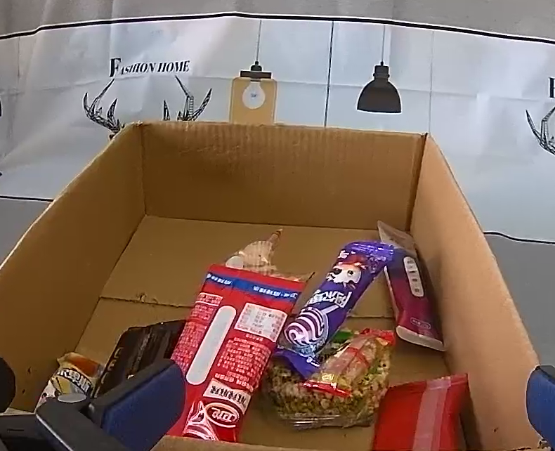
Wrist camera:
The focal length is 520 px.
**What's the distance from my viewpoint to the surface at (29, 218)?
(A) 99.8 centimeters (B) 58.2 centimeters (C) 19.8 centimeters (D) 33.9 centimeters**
B

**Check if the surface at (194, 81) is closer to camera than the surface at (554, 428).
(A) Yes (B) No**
B

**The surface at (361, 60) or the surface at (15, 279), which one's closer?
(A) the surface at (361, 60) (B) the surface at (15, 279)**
B

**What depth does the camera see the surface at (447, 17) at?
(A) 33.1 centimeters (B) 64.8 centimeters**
B

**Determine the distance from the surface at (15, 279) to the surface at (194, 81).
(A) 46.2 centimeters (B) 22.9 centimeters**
A

